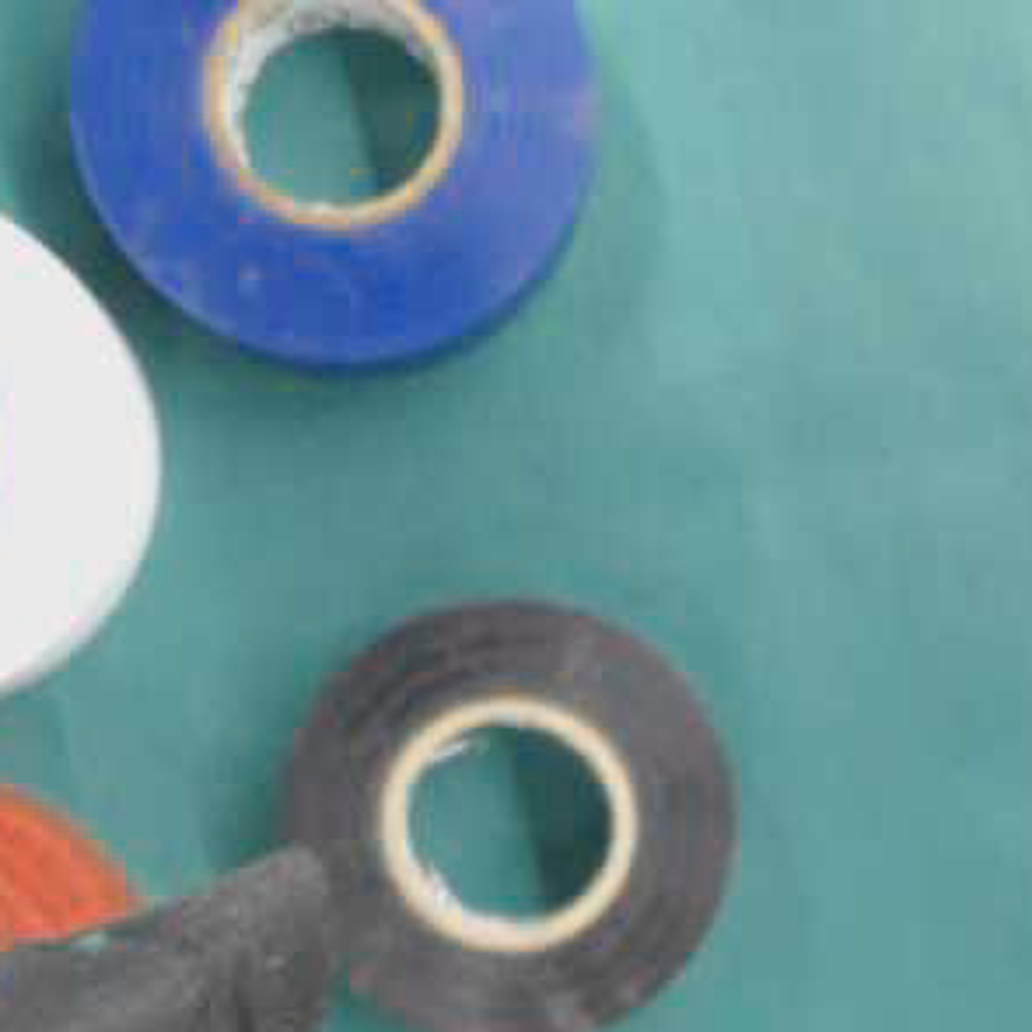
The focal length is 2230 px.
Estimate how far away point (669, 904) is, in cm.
33.4
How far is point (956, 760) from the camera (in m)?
0.356
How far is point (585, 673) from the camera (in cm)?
33.4
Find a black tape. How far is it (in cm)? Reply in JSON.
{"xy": [512, 648], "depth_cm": 33.4}
